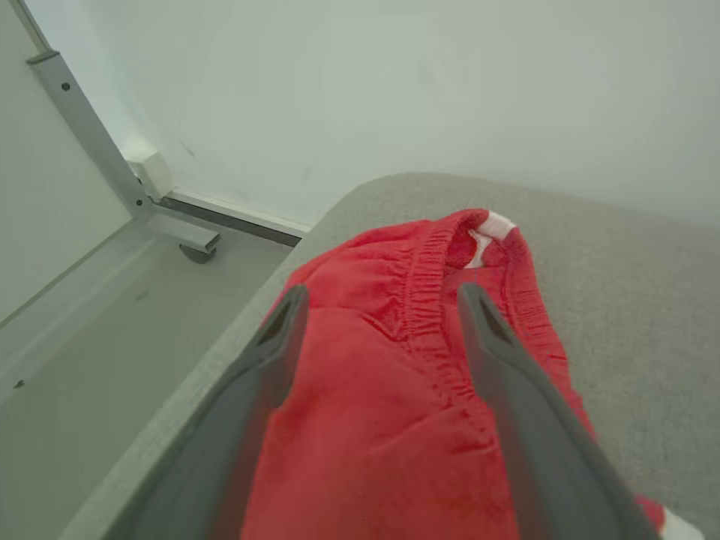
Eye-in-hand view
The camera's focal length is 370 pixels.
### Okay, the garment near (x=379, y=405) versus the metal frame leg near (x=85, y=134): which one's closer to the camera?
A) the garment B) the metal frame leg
A

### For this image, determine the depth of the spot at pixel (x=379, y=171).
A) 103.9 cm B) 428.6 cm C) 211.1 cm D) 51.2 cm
D

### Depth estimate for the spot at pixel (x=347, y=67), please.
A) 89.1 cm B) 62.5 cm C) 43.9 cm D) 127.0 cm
C

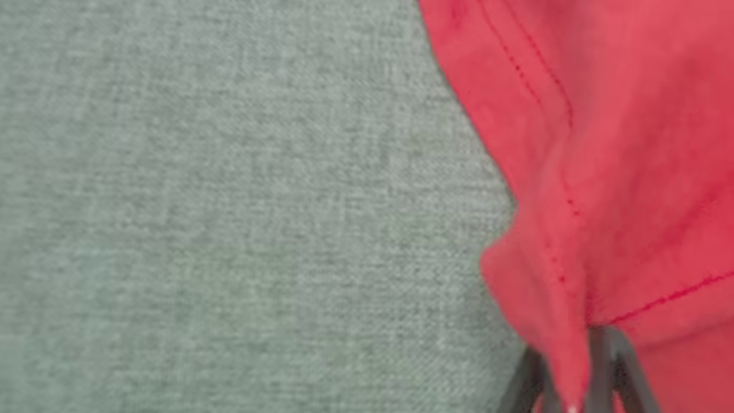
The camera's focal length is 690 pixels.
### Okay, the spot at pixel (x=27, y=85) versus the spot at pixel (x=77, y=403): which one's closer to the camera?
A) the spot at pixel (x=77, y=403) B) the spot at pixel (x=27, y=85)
A

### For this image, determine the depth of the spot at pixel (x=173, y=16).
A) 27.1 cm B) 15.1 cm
B

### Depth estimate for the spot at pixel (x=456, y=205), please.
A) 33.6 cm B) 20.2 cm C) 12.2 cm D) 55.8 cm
C

